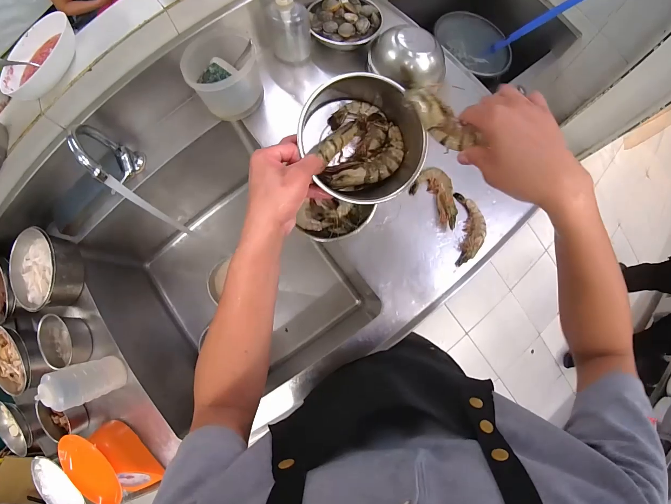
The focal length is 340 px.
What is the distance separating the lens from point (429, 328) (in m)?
1.373

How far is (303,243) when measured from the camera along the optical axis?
40.11 inches

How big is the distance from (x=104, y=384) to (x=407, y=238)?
2.120 ft

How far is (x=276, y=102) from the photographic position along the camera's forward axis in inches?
26.28

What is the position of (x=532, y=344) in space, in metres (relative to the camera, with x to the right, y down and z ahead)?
(0.999, 0.488, 1.452)

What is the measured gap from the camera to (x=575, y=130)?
904 mm

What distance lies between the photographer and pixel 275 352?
91.8cm

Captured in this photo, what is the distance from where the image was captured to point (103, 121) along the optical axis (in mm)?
563

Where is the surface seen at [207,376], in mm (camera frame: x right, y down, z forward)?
(-141, 143, 341)

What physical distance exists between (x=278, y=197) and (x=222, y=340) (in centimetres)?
16.5

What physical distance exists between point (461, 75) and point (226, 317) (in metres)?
0.700

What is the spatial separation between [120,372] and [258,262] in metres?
0.485

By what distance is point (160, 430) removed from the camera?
21.92 inches

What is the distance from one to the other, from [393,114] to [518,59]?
868 millimetres

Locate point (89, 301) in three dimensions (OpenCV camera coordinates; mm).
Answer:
(-538, 122, 590)

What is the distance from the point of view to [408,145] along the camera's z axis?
441mm

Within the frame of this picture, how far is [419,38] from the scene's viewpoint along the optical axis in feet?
1.817

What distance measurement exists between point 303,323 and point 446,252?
47.8 centimetres
